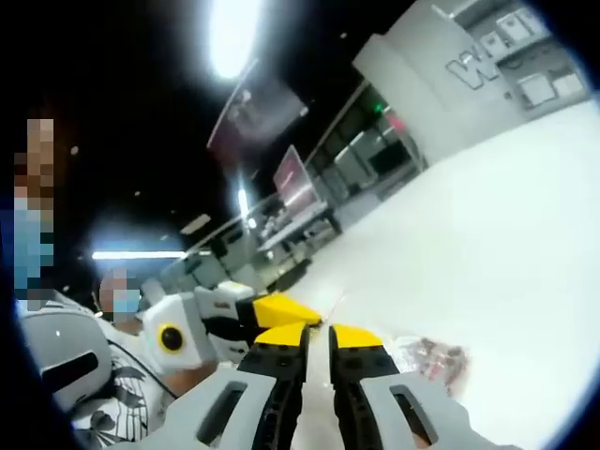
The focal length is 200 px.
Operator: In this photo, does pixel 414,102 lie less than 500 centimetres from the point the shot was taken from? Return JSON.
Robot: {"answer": true}
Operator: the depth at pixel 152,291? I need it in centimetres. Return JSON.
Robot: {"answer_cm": 402.6}
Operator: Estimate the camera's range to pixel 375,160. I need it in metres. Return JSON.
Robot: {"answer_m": 3.550}
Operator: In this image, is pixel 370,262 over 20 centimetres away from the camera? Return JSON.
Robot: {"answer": true}
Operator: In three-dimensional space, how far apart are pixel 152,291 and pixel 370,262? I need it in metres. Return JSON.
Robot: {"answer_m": 6.122}
